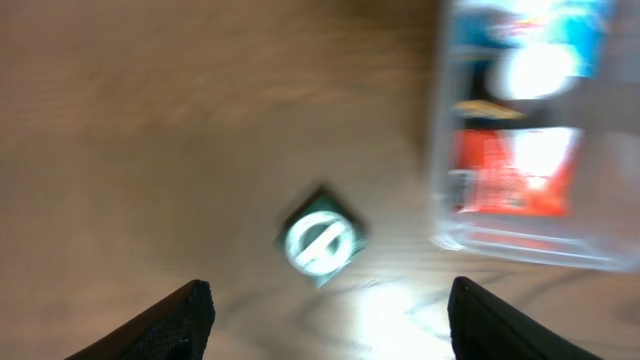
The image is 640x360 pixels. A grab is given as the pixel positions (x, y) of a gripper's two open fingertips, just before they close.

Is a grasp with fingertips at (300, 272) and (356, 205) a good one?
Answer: Yes

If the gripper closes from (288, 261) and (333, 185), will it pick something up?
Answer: Yes

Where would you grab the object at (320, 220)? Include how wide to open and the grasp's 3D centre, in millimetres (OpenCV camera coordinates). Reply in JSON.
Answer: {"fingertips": [[301, 204], [359, 260]], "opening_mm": 78, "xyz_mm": [8, 50, 312]}

